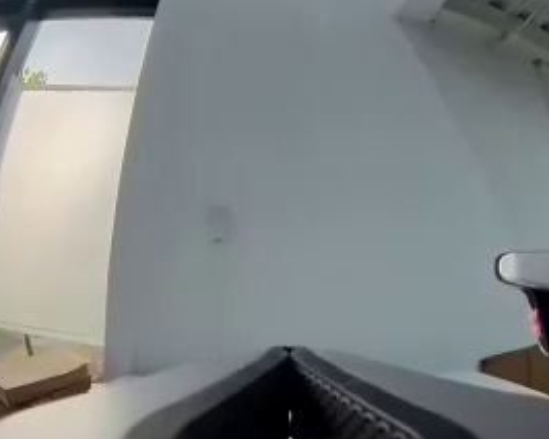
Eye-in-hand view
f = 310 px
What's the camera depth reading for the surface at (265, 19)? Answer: ~1.26 meters
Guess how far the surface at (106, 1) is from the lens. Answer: ~1.48 meters
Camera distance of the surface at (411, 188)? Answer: ~1.22 meters
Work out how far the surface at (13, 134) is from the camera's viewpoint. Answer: ~1.37 meters
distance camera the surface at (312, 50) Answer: ~1.26 meters
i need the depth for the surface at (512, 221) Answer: ~1.28 meters
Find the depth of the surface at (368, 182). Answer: ~1.19 meters
